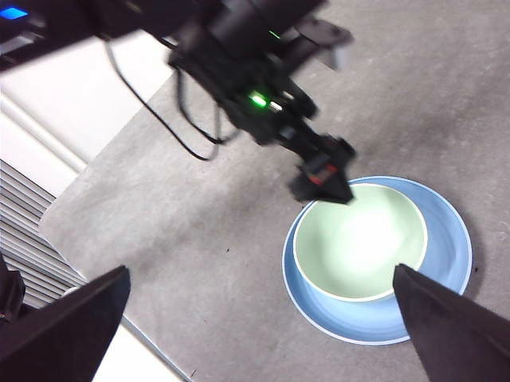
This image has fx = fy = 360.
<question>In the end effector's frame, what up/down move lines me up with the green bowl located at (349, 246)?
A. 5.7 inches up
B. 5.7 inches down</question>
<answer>B.</answer>
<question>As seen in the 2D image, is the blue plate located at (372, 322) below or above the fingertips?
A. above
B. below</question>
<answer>B.</answer>
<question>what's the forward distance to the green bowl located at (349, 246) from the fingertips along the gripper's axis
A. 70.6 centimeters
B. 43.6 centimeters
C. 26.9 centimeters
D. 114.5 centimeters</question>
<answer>C.</answer>
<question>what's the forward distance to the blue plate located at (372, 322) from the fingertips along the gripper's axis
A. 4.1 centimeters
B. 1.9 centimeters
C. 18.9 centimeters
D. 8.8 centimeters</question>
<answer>C.</answer>
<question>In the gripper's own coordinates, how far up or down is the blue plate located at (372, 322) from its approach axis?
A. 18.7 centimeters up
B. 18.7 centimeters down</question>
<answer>B.</answer>
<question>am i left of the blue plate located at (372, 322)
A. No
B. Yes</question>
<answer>B.</answer>
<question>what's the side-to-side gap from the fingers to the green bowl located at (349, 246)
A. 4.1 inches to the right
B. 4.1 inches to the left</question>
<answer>A.</answer>
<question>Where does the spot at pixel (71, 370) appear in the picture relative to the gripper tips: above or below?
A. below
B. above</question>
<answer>A.</answer>
